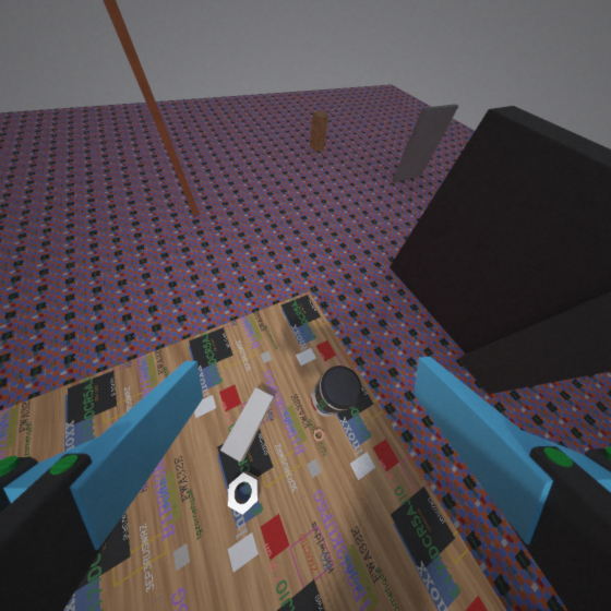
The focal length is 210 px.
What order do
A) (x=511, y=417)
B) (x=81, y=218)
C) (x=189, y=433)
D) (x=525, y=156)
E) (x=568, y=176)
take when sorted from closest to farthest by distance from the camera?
1. (x=189, y=433)
2. (x=568, y=176)
3. (x=525, y=156)
4. (x=511, y=417)
5. (x=81, y=218)

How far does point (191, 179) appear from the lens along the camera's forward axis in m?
2.184

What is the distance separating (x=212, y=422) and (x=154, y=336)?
1.253m

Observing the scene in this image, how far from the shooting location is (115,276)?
152.8 centimetres

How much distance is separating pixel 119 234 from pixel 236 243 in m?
0.933

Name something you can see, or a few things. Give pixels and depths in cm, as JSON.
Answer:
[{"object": "block", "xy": [248, 424], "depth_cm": 33.1}, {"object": "nut", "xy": [322, 434], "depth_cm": 34.9}, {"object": "can", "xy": [336, 391], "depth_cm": 26.6}]

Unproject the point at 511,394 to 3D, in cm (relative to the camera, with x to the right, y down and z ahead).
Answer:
(127.1, 55.0, 132.5)

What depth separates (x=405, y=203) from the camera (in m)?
2.270

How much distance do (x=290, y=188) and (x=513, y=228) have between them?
1.895 metres

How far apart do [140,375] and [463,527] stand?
1495 mm

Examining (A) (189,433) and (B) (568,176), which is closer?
(A) (189,433)

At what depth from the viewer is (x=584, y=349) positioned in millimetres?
860

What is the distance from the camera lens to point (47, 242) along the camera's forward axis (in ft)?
5.354

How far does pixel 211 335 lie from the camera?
428mm

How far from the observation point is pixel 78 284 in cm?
147.3

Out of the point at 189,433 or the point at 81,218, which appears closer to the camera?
the point at 189,433

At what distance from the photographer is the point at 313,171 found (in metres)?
2.442

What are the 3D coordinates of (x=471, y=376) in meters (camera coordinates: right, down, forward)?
(1.057, 0.454, 1.361)
